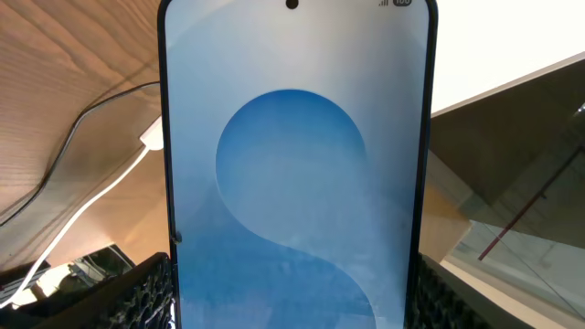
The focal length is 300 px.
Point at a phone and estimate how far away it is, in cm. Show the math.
Location: (297, 77)
Edges: (165, 164), (424, 164)
Size in the image = 424 - 165 = 259 px
Actual size ≈ 7.5 cm
Depth = focal length * actual size / size in the image = 300 * 7.5 / 259 = 8.7 cm
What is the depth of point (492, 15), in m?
0.331
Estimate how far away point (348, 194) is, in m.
0.086
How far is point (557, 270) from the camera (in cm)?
136.8
